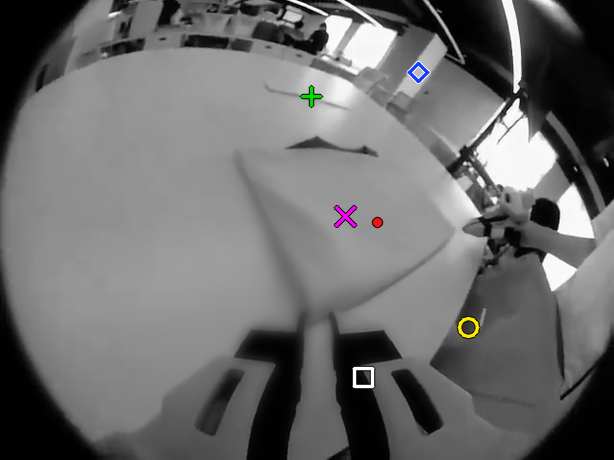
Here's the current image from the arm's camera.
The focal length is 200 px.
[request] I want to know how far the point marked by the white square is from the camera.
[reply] 0.057 metres
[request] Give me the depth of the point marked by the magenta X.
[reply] 0.221 metres
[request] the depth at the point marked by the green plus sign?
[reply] 0.483 metres
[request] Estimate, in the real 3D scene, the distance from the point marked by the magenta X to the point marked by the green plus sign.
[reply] 0.437 metres
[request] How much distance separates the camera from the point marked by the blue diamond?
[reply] 2.973 metres
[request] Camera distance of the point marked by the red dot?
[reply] 0.241 metres
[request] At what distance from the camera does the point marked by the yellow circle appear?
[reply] 0.234 metres
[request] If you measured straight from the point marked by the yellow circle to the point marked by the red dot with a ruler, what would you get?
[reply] 0.248 metres
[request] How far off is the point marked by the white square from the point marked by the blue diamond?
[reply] 4.896 metres
